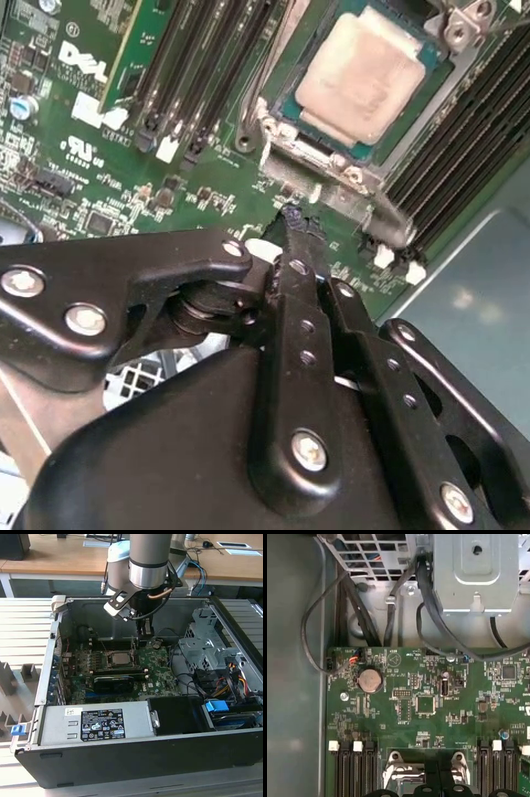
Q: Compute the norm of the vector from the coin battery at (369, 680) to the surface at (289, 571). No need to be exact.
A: about 100 mm
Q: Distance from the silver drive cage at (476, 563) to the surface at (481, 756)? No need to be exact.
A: about 154 mm
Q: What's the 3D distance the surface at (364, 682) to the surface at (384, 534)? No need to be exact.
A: about 116 mm
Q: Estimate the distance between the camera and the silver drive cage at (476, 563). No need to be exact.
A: about 142 mm
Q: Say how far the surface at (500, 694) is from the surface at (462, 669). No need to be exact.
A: about 40 mm
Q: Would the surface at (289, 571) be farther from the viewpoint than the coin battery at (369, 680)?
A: no
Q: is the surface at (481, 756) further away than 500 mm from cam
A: no
